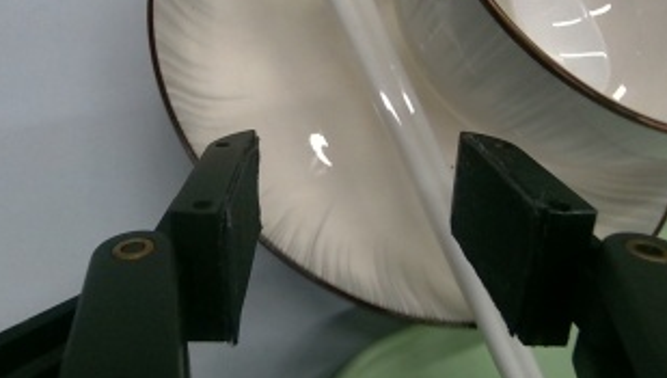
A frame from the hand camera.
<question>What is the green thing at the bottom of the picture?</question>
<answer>It looks like the rounded edge of a pale green dish, such as a plate or bowl.</answer>
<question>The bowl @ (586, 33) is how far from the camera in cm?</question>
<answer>16.7 centimeters</answer>
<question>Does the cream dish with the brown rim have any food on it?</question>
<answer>No, there is no food visible on it.</answer>
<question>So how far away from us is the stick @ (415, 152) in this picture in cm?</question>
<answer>15.1 centimeters</answer>
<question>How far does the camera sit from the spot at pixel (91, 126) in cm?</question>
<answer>14.3 centimeters</answer>
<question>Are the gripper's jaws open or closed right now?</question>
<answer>The gripper is open, with a wide gap between its two dark jaws.</answer>
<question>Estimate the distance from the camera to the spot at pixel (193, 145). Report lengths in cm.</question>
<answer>12.1 centimeters</answer>
